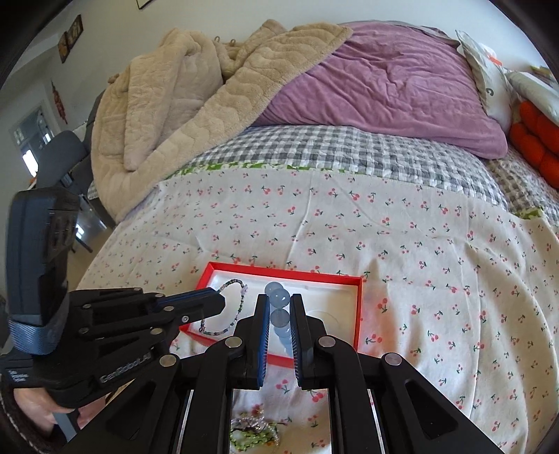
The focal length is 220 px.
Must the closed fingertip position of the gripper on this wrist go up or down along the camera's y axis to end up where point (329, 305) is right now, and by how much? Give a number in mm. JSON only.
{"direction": "down", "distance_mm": 24}

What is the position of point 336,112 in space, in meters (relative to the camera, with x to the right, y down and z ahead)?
(0.144, -0.343, 0.464)

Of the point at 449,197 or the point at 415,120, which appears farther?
the point at 415,120

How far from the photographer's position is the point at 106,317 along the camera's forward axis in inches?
4.40

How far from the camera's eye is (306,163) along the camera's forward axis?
1.255ft

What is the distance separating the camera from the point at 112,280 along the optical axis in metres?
0.35

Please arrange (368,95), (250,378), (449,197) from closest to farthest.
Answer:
(250,378)
(449,197)
(368,95)

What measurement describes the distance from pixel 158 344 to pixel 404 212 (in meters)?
0.35

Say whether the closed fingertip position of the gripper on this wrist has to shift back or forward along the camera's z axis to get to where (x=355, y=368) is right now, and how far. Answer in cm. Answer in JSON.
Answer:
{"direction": "back", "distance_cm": 7.0}

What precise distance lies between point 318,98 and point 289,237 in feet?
1.36

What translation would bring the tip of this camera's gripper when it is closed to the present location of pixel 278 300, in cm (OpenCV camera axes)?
(-0.2, -0.7, -1.4)

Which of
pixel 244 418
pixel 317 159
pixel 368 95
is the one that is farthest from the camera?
pixel 368 95

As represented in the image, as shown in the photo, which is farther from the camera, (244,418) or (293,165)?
(293,165)

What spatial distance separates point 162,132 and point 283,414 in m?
0.82

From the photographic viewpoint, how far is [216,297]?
0.513ft

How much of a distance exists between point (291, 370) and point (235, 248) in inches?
7.54

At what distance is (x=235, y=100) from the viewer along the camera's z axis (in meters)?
0.51

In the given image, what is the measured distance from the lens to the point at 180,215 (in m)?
0.40

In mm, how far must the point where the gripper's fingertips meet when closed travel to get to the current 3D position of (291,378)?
126

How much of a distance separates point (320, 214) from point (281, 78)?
16.61 inches

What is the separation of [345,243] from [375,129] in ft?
1.22

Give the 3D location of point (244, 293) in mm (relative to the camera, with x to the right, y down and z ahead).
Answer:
(-41, 54, 238)

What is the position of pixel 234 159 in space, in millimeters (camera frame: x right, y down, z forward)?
(-101, -191, 441)

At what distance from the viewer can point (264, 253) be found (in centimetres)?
30.4

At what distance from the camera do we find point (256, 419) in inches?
6.85

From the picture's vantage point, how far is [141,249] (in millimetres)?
380

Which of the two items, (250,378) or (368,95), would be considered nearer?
(250,378)
